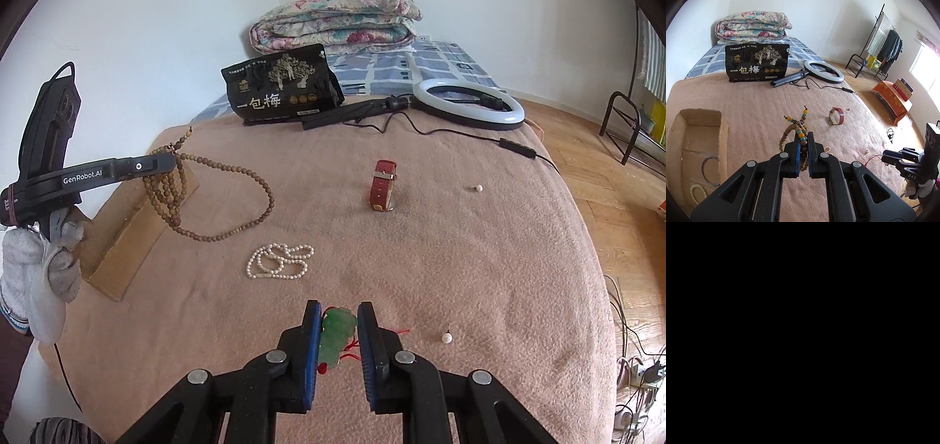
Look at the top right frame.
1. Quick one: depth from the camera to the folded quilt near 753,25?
65.1cm
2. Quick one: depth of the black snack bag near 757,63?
32.8cm
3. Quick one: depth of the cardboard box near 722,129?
16.9cm
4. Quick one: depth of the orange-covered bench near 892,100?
118.9cm
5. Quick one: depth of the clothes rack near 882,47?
144.2cm
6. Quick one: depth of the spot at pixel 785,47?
32.8cm
